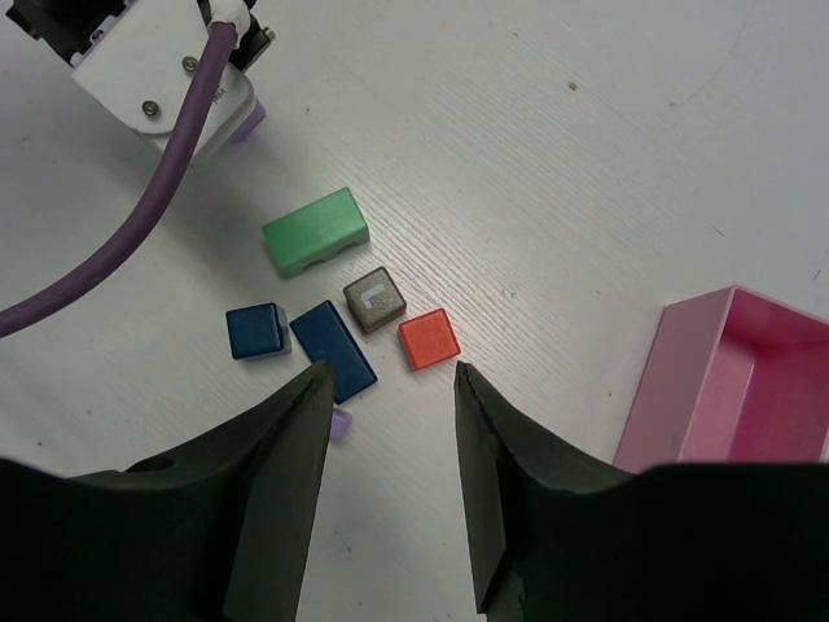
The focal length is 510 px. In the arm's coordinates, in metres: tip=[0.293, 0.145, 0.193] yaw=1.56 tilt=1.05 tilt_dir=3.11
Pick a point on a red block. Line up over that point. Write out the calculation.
Red block: pixel (430, 342)
Going straight down, the gripper lands at: (391, 388)
Gap right in the picture ≈ 0.023 m
Gap up in the picture ≈ 0.027 m
Picture right, in the arm's axes = (cos(yaw), sin(yaw)) = (cos(1.56), sin(1.56)) = (0.011, 1.000)
Picture up, in the arm's axes = (-sin(yaw), cos(yaw)) = (-1.000, 0.011)
Move = gap right × picture right + gap up × picture up = 0.023 × (0.011, 1.000) + 0.027 × (-1.000, 0.011) = (-0.027, 0.023) m
New position = tip + move = (0.293, 0.145) + (-0.027, 0.023) = (0.266, 0.168) m
Length of the move = √((-0.027)² + 0.023²) = 0.035 m
Lined up before moving (within 0.02 m)? 0.035 ≥ 0.02, so no
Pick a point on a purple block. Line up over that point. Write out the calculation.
Purple block: pixel (343, 415)
Going straight down, the gripper lands at: (391, 388)
Gap right in the picture ≈ -0.028 m
Gap up in the picture ≈ -0.016 m
Picture right, in the arm's axes = (cos(yaw), sin(yaw)) = (cos(1.56), sin(1.56)) = (0.011, 1.000)
Picture up, in the arm's axes = (-sin(yaw), cos(yaw)) = (-1.000, 0.011)
Move = gap right × picture right + gap up × picture up = -0.028 × (0.011, 1.000) + (-0.016) × (-1.000, 0.011) = (0.016, -0.028) m
New position = tip + move = (0.293, 0.145) + (0.016, -0.028) = (0.309, 0.117) m
Length of the move = √(0.016² + (-0.028)²) = 0.032 m
Lined up before moving (within 0.02 m)? 0.032 ≥ 0.02, so no
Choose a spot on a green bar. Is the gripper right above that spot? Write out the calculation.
Green bar: pixel (308, 236)
Going straight down, the gripper lands at: (391, 388)
Gap right in the picture ≈ -0.052 m
Gap up in the picture ≈ 0.089 m
Picture right, in the arm's axes = (cos(yaw), sin(yaw)) = (cos(1.56), sin(1.56)) = (0.011, 1.000)
Picture up, in the arm's axes = (-sin(yaw), cos(yaw)) = (-1.000, 0.011)
Move = gap right × picture right + gap up × picture up = -0.052 × (0.011, 1.000) + 0.089 × (-1.000, 0.011) = (-0.090, -0.051) m
New position = tip + move = (0.293, 0.145) + (-0.090, -0.051) = (0.203, 0.094) m
Length of the move = √((-0.090)² + (-0.051)²) = 0.103 m
Lined up (within 0.02 m)? 0.103 ≥ 0.02, so no
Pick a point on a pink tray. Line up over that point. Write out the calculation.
Pink tray: pixel (735, 379)
Going straight down, the gripper lands at: (391, 388)
Gap right in the picture ≈ 0.229 m
Gap up in the picture ≈ 0.008 m
Picture right, in the arm's axes = (cos(yaw), sin(yaw)) = (cos(1.56), sin(1.56)) = (0.011, 1.000)
Picture up, in the arm's axes = (-sin(yaw), cos(yaw)) = (-1.000, 0.011)
Move = gap right × picture right + gap up × picture up = 0.229 × (0.011, 1.000) + 0.008 × (-1.000, 0.011) = (-0.005, 0.229) m
New position = tip + move = (0.293, 0.145) + (-0.005, 0.229) = (0.288, 0.374) m
Length of the move = √((-0.005)² + 0.229²) = 0.229 m
Lined up before moving (within 0.02 m)? 0.229 ≥ 0.02, so no
